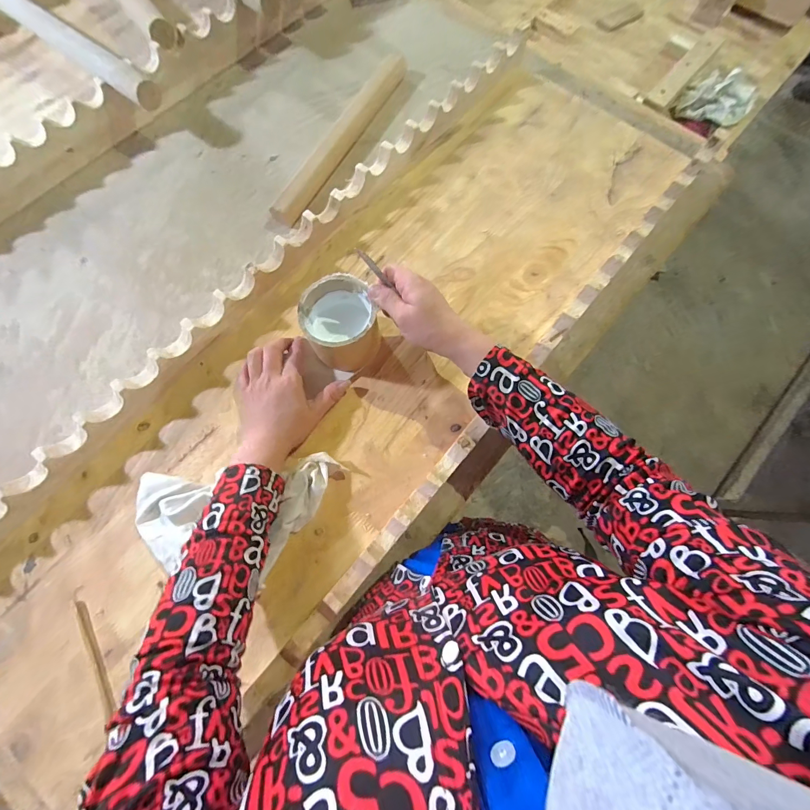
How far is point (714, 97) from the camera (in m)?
0.72
